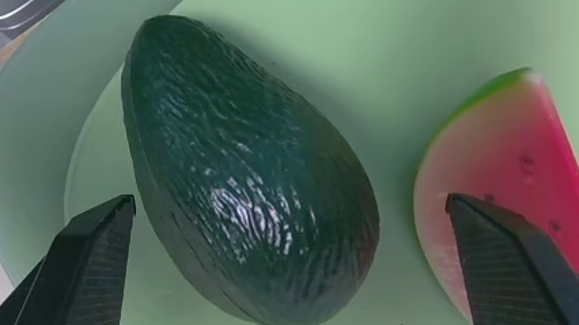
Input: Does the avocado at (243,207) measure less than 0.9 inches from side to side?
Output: No.
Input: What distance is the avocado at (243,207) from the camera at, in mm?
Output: 131 millimetres.
